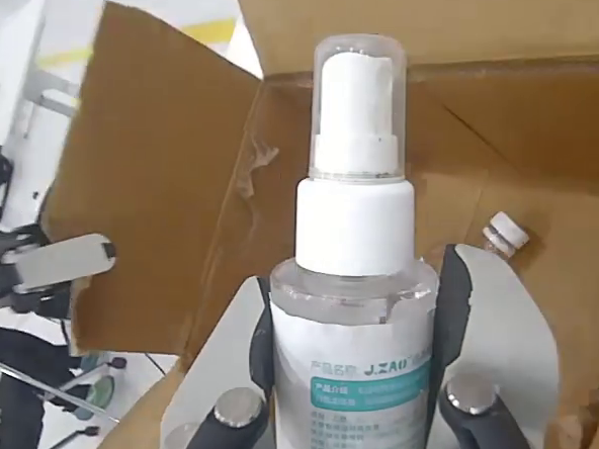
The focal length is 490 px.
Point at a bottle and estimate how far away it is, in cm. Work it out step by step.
Location: (353, 298)
Endpoints: (273, 323), (432, 323)
Size in the image = 432 - 273 = 159 px
Physical size: about 3.4 cm
Depth = focal length * physical size / size in the image = 490 * 3.4 / 159 = 10.5 cm
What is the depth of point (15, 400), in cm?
158.0
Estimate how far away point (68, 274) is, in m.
0.271
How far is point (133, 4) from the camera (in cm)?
268.6
